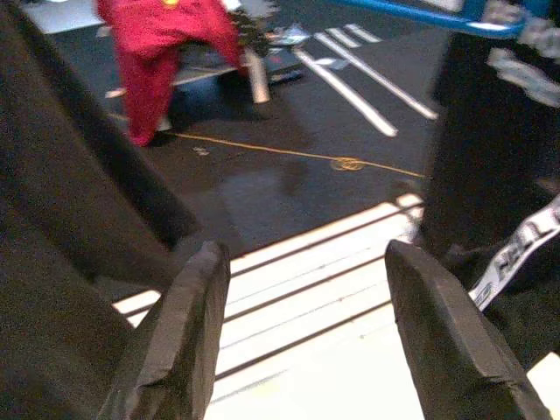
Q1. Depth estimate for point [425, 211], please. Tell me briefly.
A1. The range from the camera to point [425, 211] is 80.3 centimeters.

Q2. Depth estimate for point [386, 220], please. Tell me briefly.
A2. The range from the camera to point [386, 220] is 104.6 centimeters.

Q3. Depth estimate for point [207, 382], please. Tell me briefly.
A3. The range from the camera to point [207, 382] is 7.7 centimeters.

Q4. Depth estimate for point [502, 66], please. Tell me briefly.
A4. The range from the camera to point [502, 66] is 53.8 centimeters.

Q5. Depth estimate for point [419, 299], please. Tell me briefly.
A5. The range from the camera to point [419, 299] is 7.9 centimeters.

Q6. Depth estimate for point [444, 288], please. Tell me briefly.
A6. The range from the camera to point [444, 288] is 7.4 centimeters.

